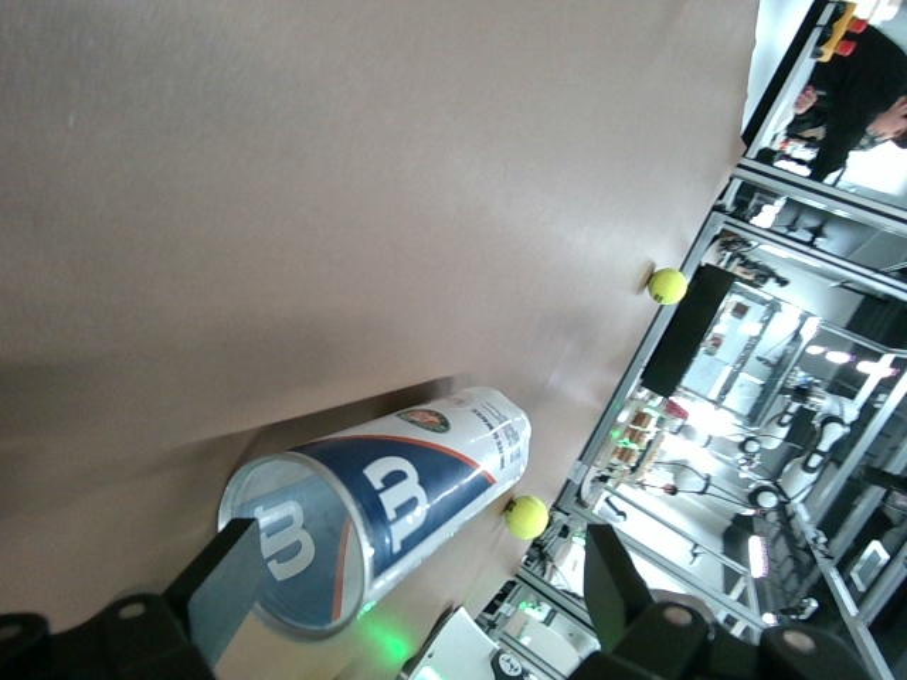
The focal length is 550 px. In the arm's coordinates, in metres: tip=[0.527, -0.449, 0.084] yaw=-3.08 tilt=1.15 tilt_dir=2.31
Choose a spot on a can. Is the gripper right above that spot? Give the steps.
Can: at (404, 496)
Spot straight below the gripper: (223, 408)
Offset right in the picture ≈ 0.025 m
Offset up in the picture ≈ -0.048 m
Picture right, in the arm's axes = (cos(yaw), sin(yaw)) = (cos(-3.08), sin(-3.08)) = (-0.998, -0.062)
Picture up, in the arm's axes = (-sin(yaw), cos(yaw)) = (0.062, -0.998)
Move = offset right × picture right + offset up × picture up = 0.025 × (-0.998, -0.062) + (-0.048) × (0.062, -0.998) = (-0.028, 0.046) m
Target = tip + move = (0.527, -0.449) + (-0.028, 0.046) = (0.499, -0.403) m
Distance to move = √((-0.028)² + 0.046²) = 0.054 m
Lined up (within 0.02 m)? 0.054 ≥ 0.02, so no
